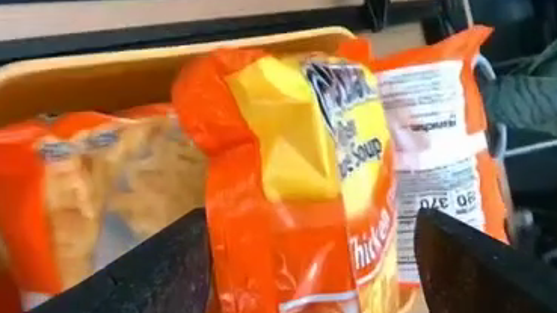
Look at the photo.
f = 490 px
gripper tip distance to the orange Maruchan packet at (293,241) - 0.6 cm
